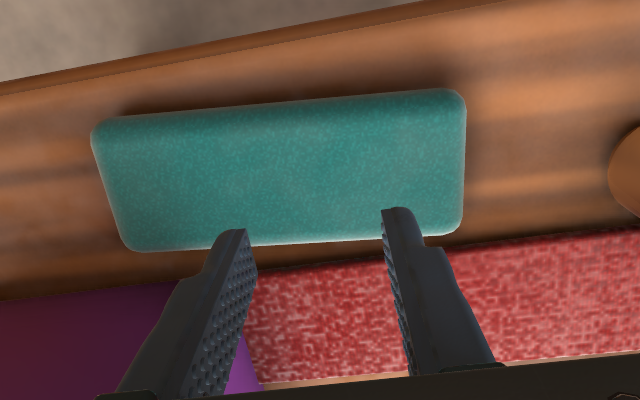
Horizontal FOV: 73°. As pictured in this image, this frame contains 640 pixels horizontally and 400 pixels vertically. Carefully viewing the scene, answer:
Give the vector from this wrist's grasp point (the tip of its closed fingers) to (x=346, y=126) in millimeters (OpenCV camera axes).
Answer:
(15, -55, 81)

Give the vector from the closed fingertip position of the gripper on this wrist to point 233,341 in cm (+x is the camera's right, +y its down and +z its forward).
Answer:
(-2.3, 2.4, -3.2)

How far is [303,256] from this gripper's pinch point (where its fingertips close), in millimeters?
151

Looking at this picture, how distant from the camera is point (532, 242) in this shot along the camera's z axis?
0.272 metres

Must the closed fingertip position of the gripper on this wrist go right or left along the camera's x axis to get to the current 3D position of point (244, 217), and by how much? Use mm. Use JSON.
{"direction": "left", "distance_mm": 45}

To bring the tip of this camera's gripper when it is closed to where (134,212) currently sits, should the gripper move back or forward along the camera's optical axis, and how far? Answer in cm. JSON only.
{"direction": "forward", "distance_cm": 11.0}

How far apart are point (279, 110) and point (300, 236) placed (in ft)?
0.253

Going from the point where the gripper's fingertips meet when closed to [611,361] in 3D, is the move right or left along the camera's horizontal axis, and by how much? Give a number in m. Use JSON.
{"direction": "right", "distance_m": 0.041}

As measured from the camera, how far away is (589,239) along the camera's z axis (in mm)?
268

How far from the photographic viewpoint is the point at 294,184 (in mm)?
249

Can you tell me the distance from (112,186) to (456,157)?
0.201 meters

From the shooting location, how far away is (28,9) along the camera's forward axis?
0.984 m

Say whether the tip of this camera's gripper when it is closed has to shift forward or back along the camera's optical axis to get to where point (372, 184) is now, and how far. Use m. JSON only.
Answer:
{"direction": "forward", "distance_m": 0.094}

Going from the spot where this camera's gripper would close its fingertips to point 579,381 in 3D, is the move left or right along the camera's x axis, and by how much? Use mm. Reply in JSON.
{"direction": "right", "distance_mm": 35}

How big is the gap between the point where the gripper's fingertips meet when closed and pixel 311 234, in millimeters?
110

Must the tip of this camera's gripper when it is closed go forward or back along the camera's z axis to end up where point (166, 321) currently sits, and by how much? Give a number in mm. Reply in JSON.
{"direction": "back", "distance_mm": 46}

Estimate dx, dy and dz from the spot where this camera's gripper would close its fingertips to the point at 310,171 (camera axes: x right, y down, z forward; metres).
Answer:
(-0.004, -0.031, 0.093)

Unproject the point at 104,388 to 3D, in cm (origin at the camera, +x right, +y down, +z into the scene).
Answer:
(-11.0, 9.6, 21.9)

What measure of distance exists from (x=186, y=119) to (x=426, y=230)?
154 mm

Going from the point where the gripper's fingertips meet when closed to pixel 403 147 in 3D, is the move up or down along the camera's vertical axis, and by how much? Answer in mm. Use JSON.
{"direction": "up", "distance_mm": 44}
